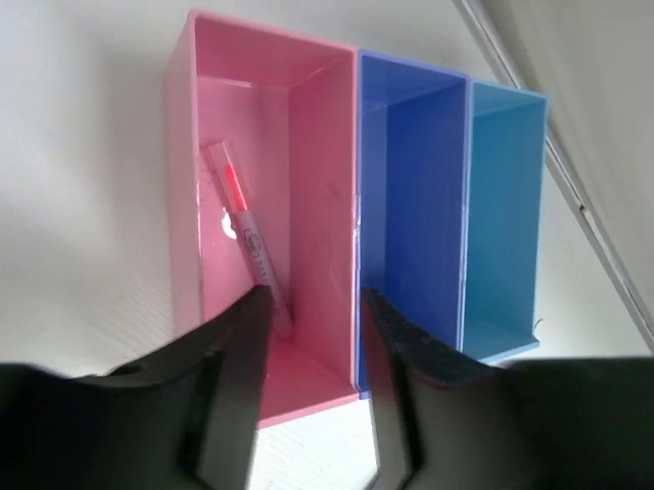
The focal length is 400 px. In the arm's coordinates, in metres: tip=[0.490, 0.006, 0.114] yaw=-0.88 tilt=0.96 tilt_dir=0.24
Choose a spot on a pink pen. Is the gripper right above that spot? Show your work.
Pink pen: pixel (221, 152)
Where the gripper would land: (234, 271)
Offset right in the picture ≈ -0.007 m
Offset up in the picture ≈ 0.067 m
Picture right, in the arm's axes = (cos(yaw), sin(yaw)) = (cos(-0.88), sin(-0.88)) = (0.637, -0.771)
Picture up, in the arm's axes = (-sin(yaw), cos(yaw)) = (0.771, 0.637)
Move = offset right · picture right + offset up · picture up = -0.007 · (0.637, -0.771) + 0.067 · (0.771, 0.637) = (0.047, 0.048) m
New position = tip + move = (0.490, 0.006) + (0.047, 0.048) = (0.537, 0.054) m
Distance to move = √(0.047² + 0.048²) = 0.067 m
Lined up (within 0.02 m)? 0.067 ≥ 0.02, so no
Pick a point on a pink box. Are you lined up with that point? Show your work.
Pink box: pixel (260, 87)
Where the gripper would land: (234, 271)
Offset right in the picture ≈ 0.016 m
Offset up in the picture ≈ 0.105 m
Picture right, in the arm's axes = (cos(yaw), sin(yaw)) = (cos(-0.88), sin(-0.88)) = (0.637, -0.771)
Picture up, in the arm's axes = (-sin(yaw), cos(yaw)) = (0.771, 0.637)
Move = offset right · picture right + offset up · picture up = 0.016 · (0.637, -0.771) + 0.105 · (0.771, 0.637) = (0.091, 0.055) m
New position = tip + move = (0.490, 0.006) + (0.091, 0.055) = (0.581, 0.061) m
Distance to move = √(0.091² + 0.055²) = 0.106 m
Lined up (within 0.02 m)? 0.106 ≥ 0.02, so no
